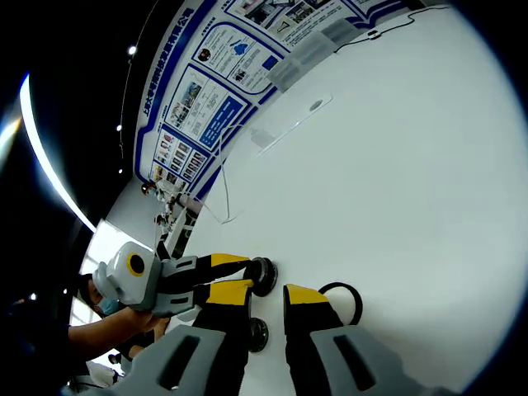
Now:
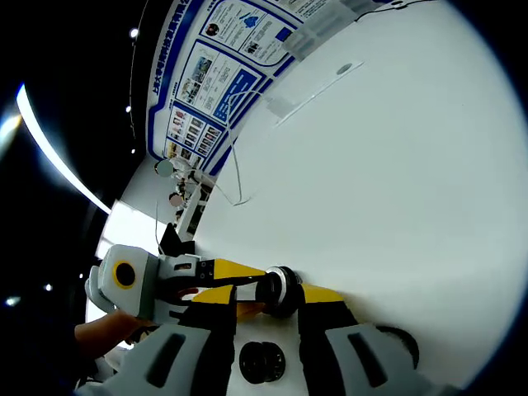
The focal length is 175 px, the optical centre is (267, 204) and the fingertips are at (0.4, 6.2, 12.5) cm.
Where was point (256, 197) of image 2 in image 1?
[242, 215]
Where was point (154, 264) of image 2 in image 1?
[159, 264]
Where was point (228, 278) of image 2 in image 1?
[222, 264]
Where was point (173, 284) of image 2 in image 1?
[179, 277]
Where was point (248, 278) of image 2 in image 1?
[237, 263]
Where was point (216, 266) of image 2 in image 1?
[213, 258]
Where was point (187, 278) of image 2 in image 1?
[189, 271]
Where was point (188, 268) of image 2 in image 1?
[189, 264]
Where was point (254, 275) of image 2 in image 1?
[241, 260]
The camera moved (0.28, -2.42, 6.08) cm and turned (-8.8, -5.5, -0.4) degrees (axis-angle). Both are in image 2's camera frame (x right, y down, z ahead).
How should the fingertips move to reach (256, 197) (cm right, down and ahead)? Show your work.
Same point in image 1: (242, 215)
Lens distortion: small
With the camera's turn undone = (242, 215) rotated by (8.8, 5.5, 0.4) degrees = (259, 188)
Parallax in y = 188 - 197 = -9 px, too small to triangulate
Depth by eye ≈ 29.7 cm
Right of the camera = (x - centre x) * depth / focal length = (256 - 267) * 29.7 / 175 = -1.9 cm
Down from the camera = (y - centre y) * depth / focal length = (197 - 204) * 29.7 / 175 = -1.2 cm
Offset = (right, down, depth) - fingertips = (-1.9, -1.2, 29.7) - (0.4, 6.2, 12.5) = (-2.3, -7.4, 17.2) cm
Between the fingers? no
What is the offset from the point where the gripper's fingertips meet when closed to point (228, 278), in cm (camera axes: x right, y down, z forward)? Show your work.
Same point in image 1: (222, 264)
Lens distortion: small
With the camera's turn undone = (222, 264) rotated by (8.8, 5.5, 0.4) degrees = (241, 234)
Parallax in y = 234 - 278 = -44 px
Pixels from centre = 234 - 204 = 30 px
Depth = (focal length * move down - pixels from centre * move ahead) / parallax = (175 * (-2.42) - 30 * 6.08) / (-44) = (-423.5 - 182.4) / (-44) = -605.9 / (-44) = 13.8 cm
Right of the camera ≈ -3.4 cm
Down from the camera ≈ 6.4 cm
Offset = (right, down, depth) - fingertips = (-3.4, 6.4, 13.8) - (0.4, 6.2, 12.5) = (-3.8, 0.2, 1.3) cm
Between the fingers? maybe
